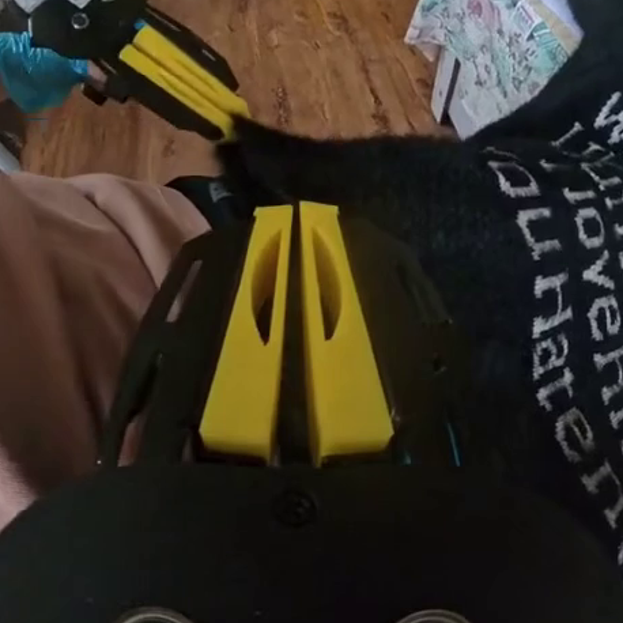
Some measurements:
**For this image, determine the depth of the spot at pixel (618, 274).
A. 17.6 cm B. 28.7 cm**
B.

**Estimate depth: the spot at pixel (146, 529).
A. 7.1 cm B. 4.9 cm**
B.

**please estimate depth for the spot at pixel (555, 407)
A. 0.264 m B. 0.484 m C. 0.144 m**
A.

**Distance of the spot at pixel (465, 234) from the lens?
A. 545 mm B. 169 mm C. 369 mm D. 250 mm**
D.

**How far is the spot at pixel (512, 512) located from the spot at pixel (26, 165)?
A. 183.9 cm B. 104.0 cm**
A.

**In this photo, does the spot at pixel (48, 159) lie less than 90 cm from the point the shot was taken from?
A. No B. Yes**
A.

